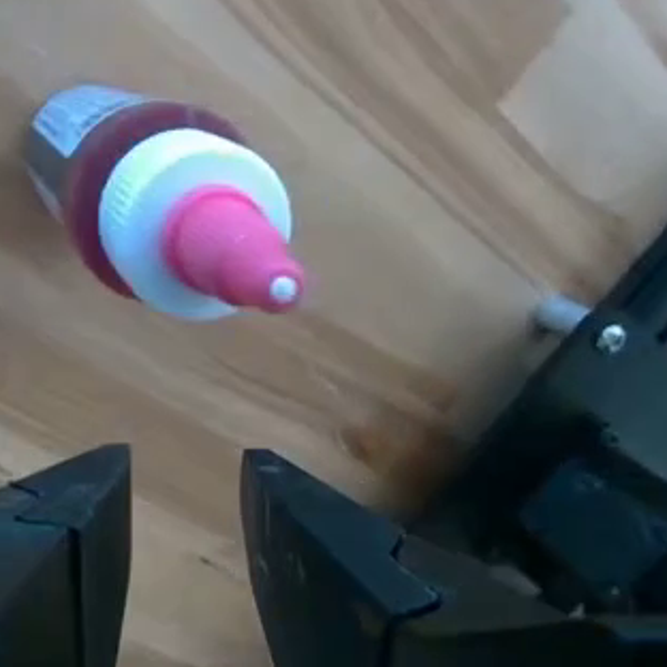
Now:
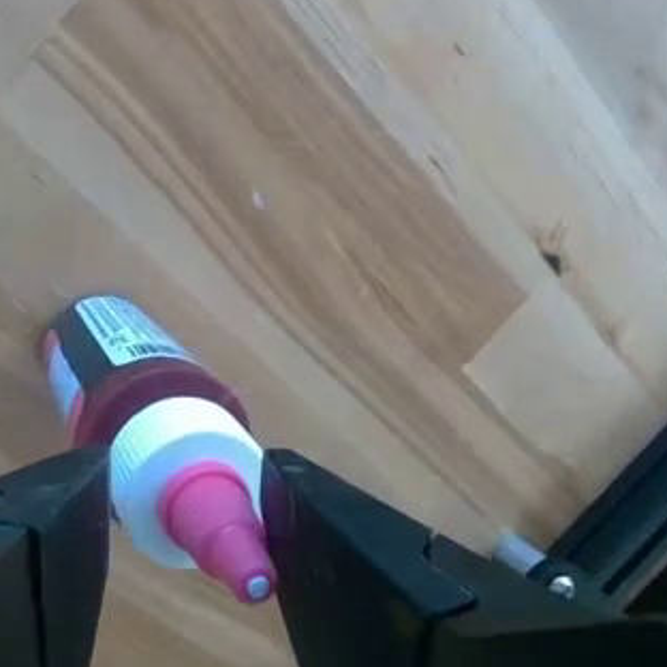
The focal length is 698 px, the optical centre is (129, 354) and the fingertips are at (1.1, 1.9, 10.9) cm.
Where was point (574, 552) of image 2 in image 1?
[627, 301]
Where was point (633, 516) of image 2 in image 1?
out of view
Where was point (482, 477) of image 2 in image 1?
[519, 231]
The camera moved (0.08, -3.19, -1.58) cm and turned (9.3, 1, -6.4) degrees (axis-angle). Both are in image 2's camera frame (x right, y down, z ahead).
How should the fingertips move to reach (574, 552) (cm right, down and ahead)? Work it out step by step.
Same point in image 1: (627, 301)
Lens distortion: small
With the camera's turn undone = (627, 301) rotated by (-9.3, -1, 6.4) degrees = (609, 469)
Shift in y = 469 − 552 = -83 px
Pixels from centre = 469 − 354 = 115 px
Depth = (focal length × move down − pixels from centre × move ahead) ÷ shift = (698 × (-3.19) − 115 × (-1.58)) ÷ (-83) = (-2226.62 − (-181.7)) ÷ (-83) = -2044.92 ÷ (-83) = 24.6 cm
Right of the camera ≈ 15.8 cm
Down from the camera ≈ 7.1 cm
From the fingertips = (right, down, depth) − fingertips = (15.8, 7.1, 24.6) − (1.1, 1.9, 10.9) = (14.7, 5.2, 13.7) cm
Between the fingers? no
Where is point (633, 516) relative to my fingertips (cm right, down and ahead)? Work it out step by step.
Same point in image 1: out of view, so can't triangulate
Estimated depth ≈ 24.9 cm
Right of the camera ≈ 18.2 cm
Down from the camera ≈ 5.9 cm
From the fingertips = (right, down, depth) − fingertips = (18.2, 5.9, 24.9) − (1.1, 1.9, 10.9) = (17.1, 4.0, 14.0) cm
Between the fingers? no
